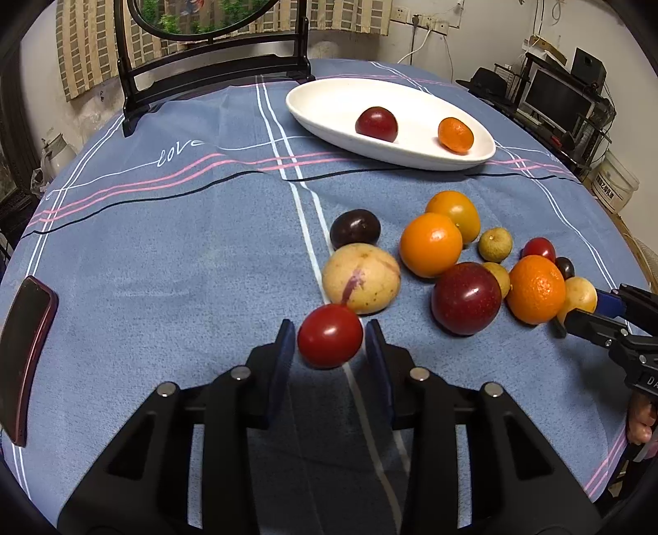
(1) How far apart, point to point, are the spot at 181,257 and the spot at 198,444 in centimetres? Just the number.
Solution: 11.6
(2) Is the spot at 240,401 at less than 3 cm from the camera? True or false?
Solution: False.
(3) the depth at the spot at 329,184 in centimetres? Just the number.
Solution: 19.9
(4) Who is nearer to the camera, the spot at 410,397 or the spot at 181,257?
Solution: spot at 410,397
